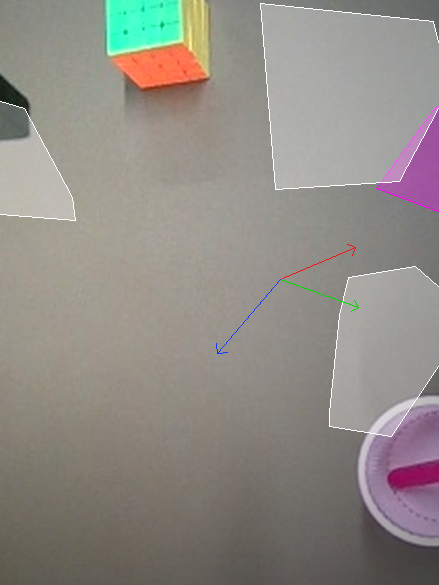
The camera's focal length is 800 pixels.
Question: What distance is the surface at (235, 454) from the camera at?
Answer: 59.8 cm

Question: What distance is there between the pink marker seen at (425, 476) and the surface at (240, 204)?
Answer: 25.6 cm

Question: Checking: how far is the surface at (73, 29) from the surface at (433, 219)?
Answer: 34.1 cm

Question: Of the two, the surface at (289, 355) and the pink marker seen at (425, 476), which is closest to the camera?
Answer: The pink marker seen at (425, 476)

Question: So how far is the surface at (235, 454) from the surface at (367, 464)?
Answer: 14.2 cm

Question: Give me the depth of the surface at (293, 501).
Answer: 57.6 cm

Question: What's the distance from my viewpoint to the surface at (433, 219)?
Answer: 58.1 cm

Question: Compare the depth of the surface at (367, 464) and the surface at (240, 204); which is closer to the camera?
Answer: The surface at (367, 464)

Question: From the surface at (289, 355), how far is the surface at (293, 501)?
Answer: 10.9 cm

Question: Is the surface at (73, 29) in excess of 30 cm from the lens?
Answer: Yes

